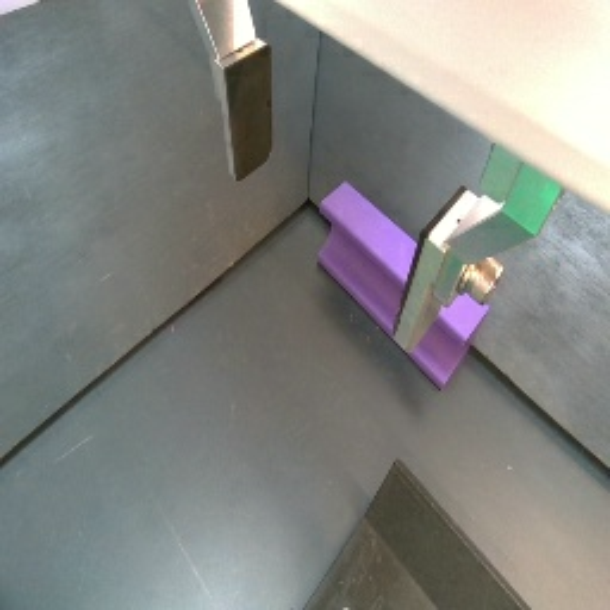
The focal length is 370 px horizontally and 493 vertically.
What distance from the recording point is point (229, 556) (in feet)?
0.83

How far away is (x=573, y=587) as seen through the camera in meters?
0.25

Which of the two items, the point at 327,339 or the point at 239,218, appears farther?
the point at 239,218

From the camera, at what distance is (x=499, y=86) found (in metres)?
0.06

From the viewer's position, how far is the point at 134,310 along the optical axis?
321 mm

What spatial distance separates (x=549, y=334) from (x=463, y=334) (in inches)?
3.31

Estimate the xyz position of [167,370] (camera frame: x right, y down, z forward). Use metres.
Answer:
(-0.112, 0.041, 0.321)

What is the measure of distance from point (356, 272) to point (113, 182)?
21.8 centimetres

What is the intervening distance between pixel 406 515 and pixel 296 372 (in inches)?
4.80

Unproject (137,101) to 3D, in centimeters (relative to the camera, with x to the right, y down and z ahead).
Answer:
(-13.7, -13.2, 31.6)

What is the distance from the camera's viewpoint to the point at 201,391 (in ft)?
1.02

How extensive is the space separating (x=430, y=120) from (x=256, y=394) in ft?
0.81

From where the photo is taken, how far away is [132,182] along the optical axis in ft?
1.04

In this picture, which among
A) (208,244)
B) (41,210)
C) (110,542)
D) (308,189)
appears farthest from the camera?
(308,189)

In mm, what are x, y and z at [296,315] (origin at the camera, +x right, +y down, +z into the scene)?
(-1, 6, 348)

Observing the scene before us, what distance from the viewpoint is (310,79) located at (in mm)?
405

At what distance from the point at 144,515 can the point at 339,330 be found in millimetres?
192

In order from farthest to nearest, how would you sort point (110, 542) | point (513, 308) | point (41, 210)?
point (513, 308)
point (41, 210)
point (110, 542)

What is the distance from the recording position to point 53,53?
285 mm

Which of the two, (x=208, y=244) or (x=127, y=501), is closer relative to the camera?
(x=127, y=501)

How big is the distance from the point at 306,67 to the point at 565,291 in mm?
295

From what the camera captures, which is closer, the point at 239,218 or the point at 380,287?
the point at 380,287

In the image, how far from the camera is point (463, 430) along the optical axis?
0.30 meters
